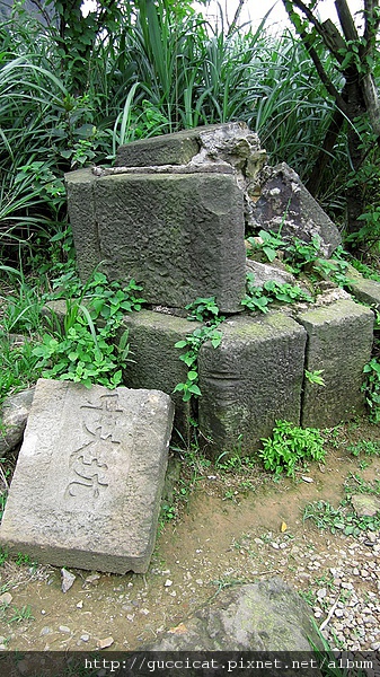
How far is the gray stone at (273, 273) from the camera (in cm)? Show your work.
Opposite edges: (245, 270), (295, 283)
Physical size ≈ 23.9 cm
Apparent size = √((295 - 245)² + (283 - 270)²) = 52 px
Focal length ≈ 500 px
Distance = focal length × physical size / apparent size = 500 × 23.9 / 52 = 229.8 cm
